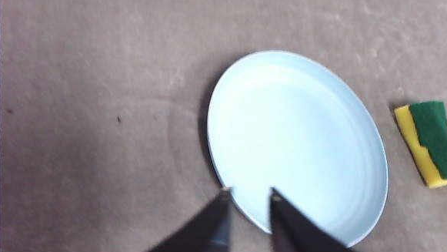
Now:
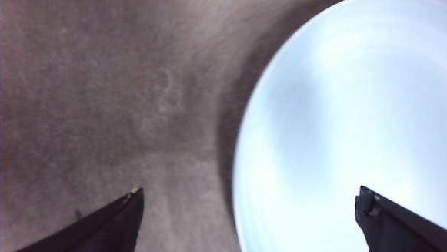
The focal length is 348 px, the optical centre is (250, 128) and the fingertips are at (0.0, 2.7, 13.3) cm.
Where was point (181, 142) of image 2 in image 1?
[179, 99]
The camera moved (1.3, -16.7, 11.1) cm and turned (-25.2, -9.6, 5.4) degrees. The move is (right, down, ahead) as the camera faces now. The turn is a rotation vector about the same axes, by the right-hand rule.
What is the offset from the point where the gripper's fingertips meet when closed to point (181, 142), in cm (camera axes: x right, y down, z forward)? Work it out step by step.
In image 1: (179, 99)
Lens distortion: small
With the camera's turn undone = (179, 99) rotated by (25.2, 9.6, -5.4) degrees = (223, -65)
Parallax in y = -65 - 142 = -207 px
Pixels from centre = -65 - 128 = -193 px
Depth = (focal length * move down - pixels from centre * move ahead) / parallax = (348 * (-16.7) - (-193) * 11.1) / (-207) = (-5811.6 - (-2142.3)) / (-207) = -3669.3 / (-207) = 17.7 cm
Right of the camera = (x - centre x) * depth / focal length = (181 - 250) * 17.7 / 348 = -3.5 cm
Down from the camera = (y - centre y) * depth / focal length = (142 - 128) * 17.7 / 348 = 0.7 cm
Offset = (right, down, depth) - fingertips = (-3.5, 0.7, 17.7) - (0.0, 2.7, 13.3) = (-3.5, -2.0, 4.4) cm
Between the fingers? no
